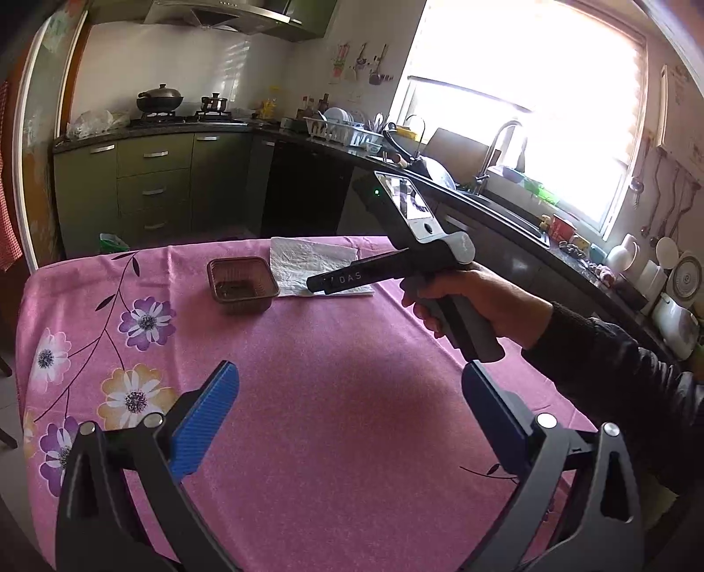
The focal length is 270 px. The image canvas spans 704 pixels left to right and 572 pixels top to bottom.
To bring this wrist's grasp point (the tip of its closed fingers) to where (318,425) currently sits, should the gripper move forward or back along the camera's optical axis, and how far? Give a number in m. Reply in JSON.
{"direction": "forward", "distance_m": 0.054}

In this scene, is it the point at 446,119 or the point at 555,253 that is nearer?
the point at 555,253

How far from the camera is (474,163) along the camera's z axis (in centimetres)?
113.5

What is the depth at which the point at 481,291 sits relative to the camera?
213 millimetres

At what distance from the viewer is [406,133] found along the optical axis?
1351 millimetres

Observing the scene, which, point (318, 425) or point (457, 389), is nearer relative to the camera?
point (318, 425)

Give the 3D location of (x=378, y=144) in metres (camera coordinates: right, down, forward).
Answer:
(0.164, -0.816, 1.368)

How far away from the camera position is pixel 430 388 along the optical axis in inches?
9.51

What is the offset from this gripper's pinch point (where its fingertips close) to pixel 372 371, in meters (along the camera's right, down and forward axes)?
(0.022, 0.042, 0.112)

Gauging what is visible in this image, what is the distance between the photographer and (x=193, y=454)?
0.210 ft

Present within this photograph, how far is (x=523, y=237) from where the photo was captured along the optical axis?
0.690m

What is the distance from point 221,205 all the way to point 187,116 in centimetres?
68.7

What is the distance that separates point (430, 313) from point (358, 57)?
6.387 feet

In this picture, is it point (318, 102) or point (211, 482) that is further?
point (318, 102)

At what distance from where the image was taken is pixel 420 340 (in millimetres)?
297

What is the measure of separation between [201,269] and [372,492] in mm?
276

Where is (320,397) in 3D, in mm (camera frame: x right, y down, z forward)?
(-23, 88, 206)

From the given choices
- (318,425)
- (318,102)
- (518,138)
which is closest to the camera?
(318,425)

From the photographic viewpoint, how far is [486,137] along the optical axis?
1167 millimetres

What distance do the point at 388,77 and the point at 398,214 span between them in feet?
5.494

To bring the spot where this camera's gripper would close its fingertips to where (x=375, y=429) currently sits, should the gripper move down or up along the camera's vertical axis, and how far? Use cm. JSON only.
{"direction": "down", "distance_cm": 7.6}

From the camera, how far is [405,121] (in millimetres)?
1387

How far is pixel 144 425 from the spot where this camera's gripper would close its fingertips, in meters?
0.097

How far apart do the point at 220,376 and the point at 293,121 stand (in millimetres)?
1957

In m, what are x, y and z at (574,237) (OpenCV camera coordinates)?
(0.985, -0.224, 0.862)

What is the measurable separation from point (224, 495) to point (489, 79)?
1.789m

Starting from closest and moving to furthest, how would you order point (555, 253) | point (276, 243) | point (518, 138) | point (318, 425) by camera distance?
point (318, 425) < point (276, 243) < point (555, 253) < point (518, 138)
